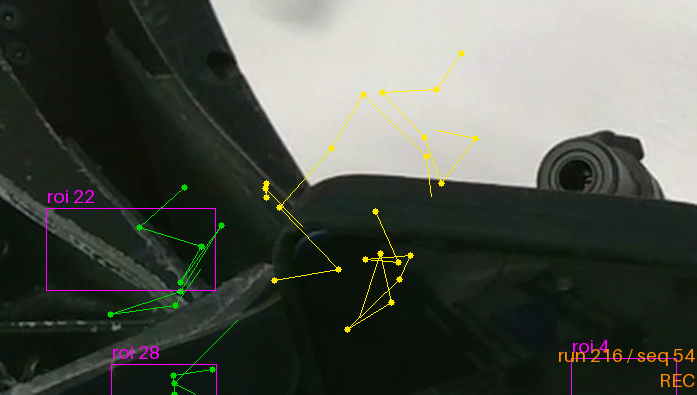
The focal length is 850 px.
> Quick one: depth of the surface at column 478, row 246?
5in
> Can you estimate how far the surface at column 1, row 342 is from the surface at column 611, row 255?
5in
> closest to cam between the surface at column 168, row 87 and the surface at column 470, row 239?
the surface at column 470, row 239
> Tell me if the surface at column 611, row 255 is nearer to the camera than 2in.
nope
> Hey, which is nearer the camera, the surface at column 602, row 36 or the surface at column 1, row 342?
the surface at column 1, row 342
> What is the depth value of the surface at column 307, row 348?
5in
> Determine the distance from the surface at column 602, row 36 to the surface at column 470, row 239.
16in
